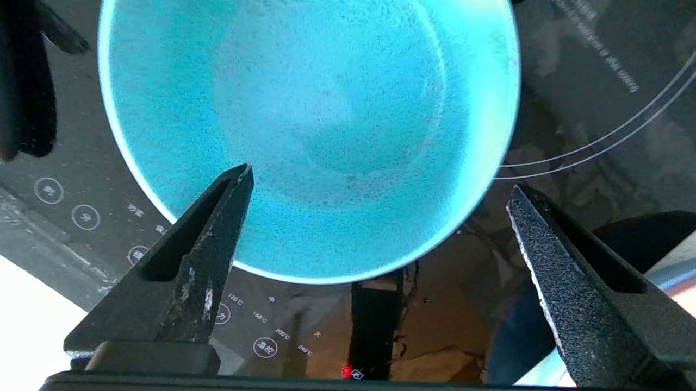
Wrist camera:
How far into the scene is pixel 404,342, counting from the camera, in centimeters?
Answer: Roughly 19.1 centimeters.
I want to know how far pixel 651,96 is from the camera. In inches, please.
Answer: It's about 6.1 inches away.
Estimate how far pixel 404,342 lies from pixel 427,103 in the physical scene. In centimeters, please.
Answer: Straight line: 12.5 centimeters.
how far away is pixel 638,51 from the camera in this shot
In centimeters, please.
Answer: Roughly 15.0 centimeters.
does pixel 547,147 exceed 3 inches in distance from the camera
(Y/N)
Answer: Y
